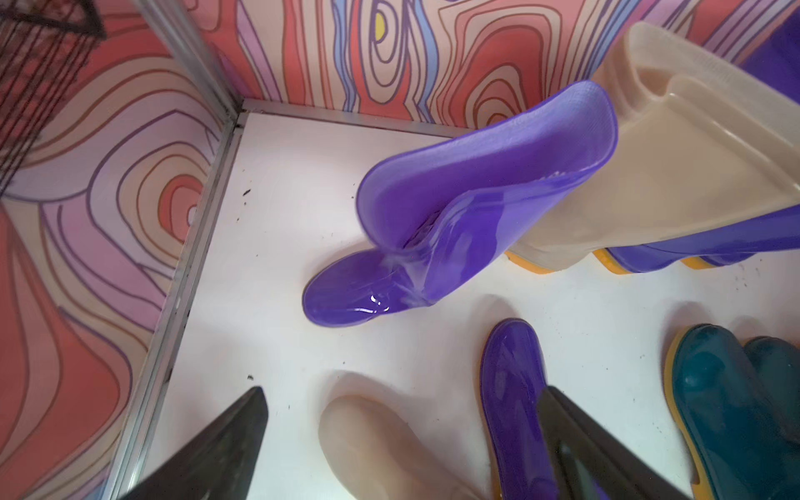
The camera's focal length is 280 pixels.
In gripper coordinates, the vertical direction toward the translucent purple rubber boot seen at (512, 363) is down.
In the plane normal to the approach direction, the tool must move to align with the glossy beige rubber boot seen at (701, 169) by 214 millimetres right and 44 millimetres up.
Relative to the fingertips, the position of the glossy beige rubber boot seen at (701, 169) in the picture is higher.
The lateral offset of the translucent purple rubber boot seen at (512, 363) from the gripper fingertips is 135 millimetres right.
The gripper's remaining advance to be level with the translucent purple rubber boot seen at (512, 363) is 179 millimetres.
